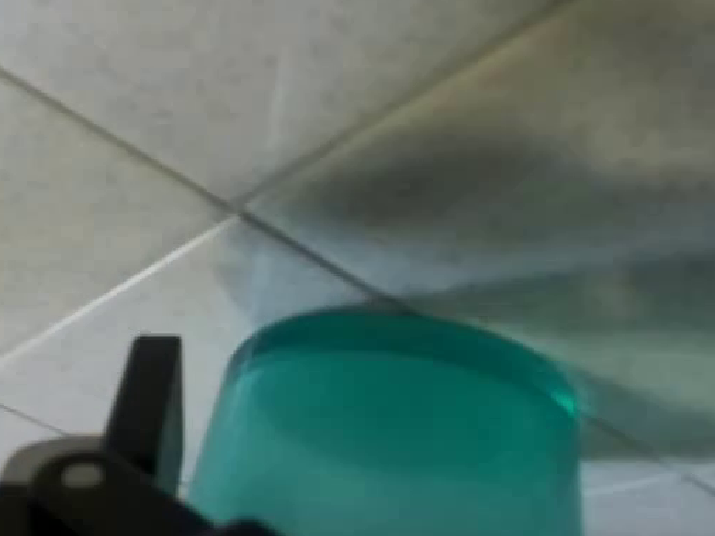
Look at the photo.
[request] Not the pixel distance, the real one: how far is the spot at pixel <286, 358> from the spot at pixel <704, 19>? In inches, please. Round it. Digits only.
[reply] 3
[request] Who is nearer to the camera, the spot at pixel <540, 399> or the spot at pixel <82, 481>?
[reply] spot at pixel <82, 481>
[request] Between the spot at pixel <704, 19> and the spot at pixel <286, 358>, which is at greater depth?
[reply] spot at pixel <286, 358>
